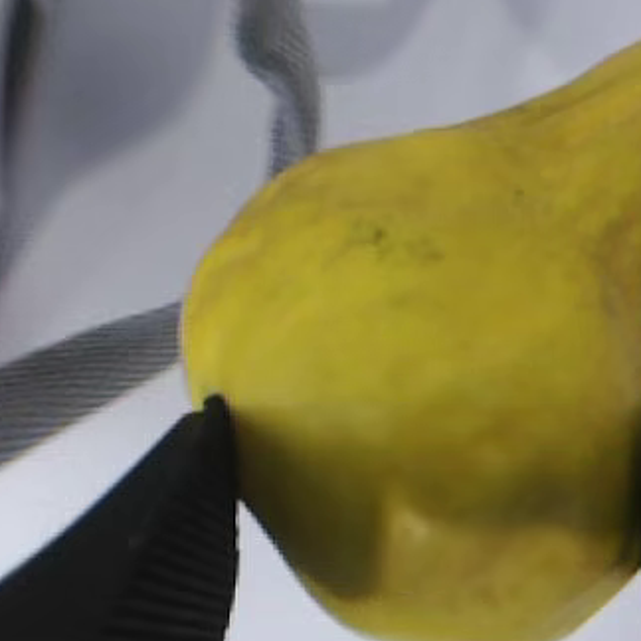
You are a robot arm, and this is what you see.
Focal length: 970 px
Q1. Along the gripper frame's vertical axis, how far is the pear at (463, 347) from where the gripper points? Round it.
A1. Up 2 centimeters

